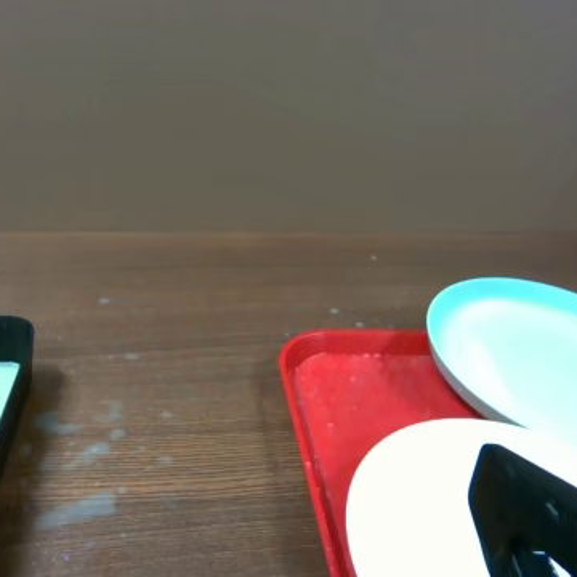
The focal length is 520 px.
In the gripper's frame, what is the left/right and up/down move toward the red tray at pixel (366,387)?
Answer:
Right by 0.112 m; down by 0.159 m.
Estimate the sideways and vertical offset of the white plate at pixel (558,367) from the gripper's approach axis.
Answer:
Right by 0.269 m; down by 0.159 m.
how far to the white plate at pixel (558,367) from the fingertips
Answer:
0.410 m.
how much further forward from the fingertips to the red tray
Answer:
0.240 m.
